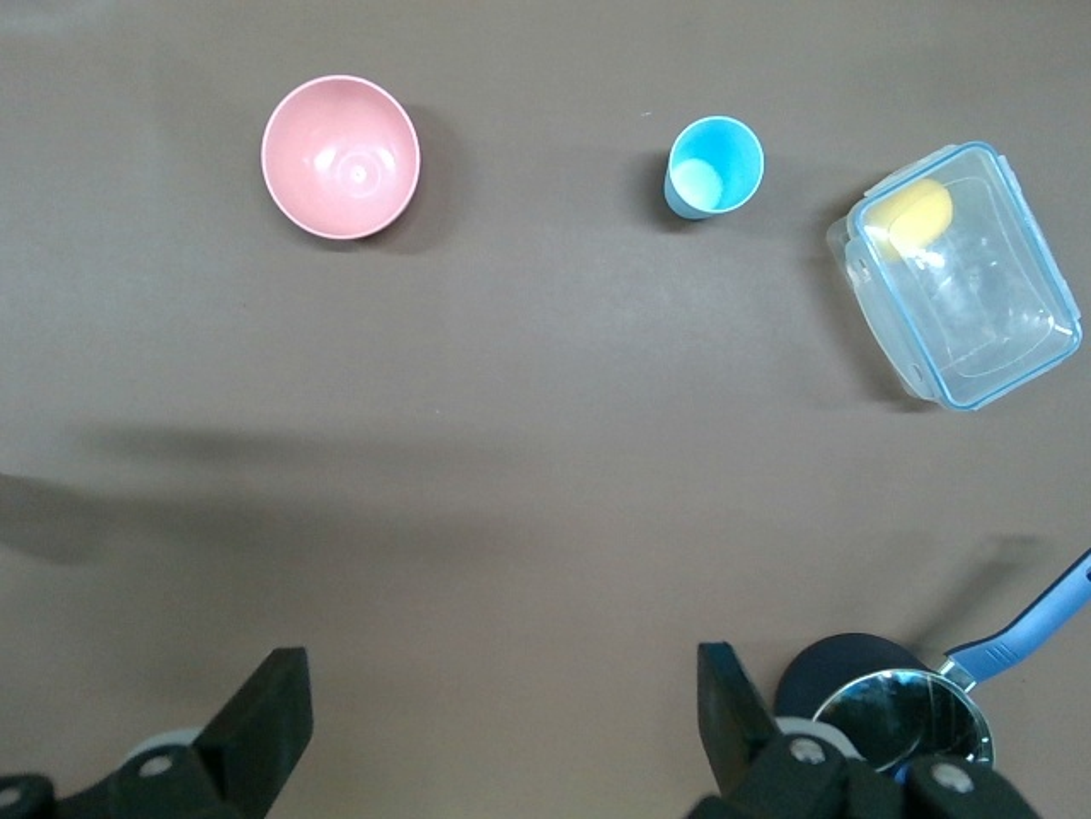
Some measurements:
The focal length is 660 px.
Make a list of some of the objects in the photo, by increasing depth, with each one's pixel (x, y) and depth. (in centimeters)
- yellow object: [906, 222]; 55.7 cm
- clear plastic container: [945, 260]; 56.4 cm
- saucepan with blue handle: [873, 690]; 57.5 cm
- pink bowl: [341, 159]; 58.7 cm
- blue cup: [716, 162]; 58.9 cm

